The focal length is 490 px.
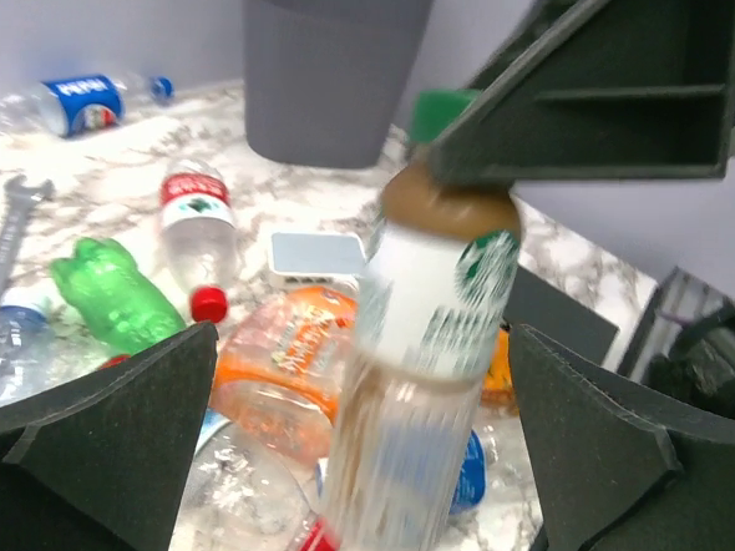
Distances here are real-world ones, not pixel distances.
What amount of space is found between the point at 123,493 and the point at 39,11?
2.209ft

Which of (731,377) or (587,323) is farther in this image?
(587,323)

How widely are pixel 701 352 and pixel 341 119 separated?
1.576ft

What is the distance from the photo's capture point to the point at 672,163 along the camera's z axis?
13.8 cm

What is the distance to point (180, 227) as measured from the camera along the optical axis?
0.467 m

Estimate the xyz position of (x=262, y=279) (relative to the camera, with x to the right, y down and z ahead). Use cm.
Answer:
(-10.8, 0.4, 50.9)

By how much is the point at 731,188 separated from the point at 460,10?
45.9 centimetres

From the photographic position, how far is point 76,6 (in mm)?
596

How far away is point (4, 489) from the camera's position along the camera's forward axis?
68 millimetres

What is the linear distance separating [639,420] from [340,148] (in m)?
0.636

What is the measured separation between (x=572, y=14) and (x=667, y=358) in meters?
0.413

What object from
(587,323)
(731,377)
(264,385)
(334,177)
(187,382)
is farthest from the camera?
(334,177)

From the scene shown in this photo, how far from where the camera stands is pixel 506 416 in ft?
1.478

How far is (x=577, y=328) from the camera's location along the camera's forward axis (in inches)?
20.78

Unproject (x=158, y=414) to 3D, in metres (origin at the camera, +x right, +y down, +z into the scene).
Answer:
(-0.047, 0.032, 0.112)

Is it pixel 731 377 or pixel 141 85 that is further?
pixel 141 85

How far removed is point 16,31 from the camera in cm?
56.5

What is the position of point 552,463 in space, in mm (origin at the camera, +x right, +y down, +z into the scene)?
(43, 43, 110)

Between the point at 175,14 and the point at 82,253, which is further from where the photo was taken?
the point at 175,14

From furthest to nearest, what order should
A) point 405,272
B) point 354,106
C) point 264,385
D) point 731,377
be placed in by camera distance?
1. point 354,106
2. point 731,377
3. point 264,385
4. point 405,272

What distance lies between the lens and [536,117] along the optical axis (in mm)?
134

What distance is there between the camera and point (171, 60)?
0.721 m

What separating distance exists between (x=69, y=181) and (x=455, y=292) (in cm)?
54.9
